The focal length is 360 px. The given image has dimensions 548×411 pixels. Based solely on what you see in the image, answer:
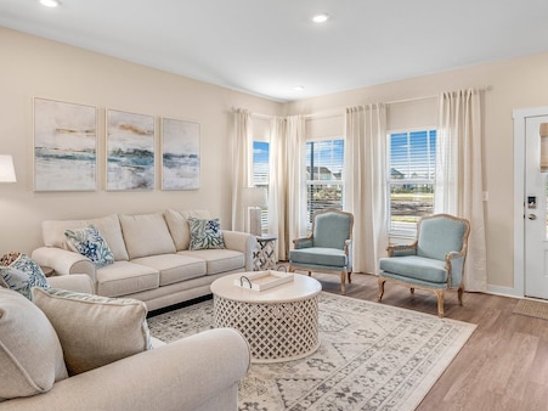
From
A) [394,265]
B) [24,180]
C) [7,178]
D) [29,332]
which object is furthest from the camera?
[394,265]

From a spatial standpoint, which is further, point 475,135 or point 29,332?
point 475,135

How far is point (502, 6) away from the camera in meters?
3.01

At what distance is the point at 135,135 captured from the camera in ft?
13.9

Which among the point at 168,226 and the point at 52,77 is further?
the point at 168,226

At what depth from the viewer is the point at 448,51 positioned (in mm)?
4039

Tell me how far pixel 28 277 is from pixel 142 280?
57.3 inches

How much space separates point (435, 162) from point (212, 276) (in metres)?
3.18

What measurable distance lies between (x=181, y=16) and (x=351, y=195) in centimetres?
346

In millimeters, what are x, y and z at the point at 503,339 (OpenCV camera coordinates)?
(1934, 1127, 3222)

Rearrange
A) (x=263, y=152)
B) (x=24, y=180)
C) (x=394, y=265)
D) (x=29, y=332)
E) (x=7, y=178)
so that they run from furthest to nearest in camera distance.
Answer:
1. (x=263, y=152)
2. (x=394, y=265)
3. (x=24, y=180)
4. (x=7, y=178)
5. (x=29, y=332)

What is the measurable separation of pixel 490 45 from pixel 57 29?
14.3 feet

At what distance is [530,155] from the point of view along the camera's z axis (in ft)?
13.8

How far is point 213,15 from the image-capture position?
3.06 metres

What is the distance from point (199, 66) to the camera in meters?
4.40

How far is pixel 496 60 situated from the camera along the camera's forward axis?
433 cm

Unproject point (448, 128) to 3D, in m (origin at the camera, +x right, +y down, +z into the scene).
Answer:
(2.19, -0.98, 4.64)

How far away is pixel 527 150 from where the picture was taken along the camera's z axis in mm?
4216

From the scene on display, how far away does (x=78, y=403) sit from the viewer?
0.99 m

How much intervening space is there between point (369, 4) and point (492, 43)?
1746 millimetres

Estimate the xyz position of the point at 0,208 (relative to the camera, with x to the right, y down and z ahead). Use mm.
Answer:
(-2512, 25, 3243)

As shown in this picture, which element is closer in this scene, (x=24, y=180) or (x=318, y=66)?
(x=24, y=180)

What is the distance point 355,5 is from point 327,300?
2.95m
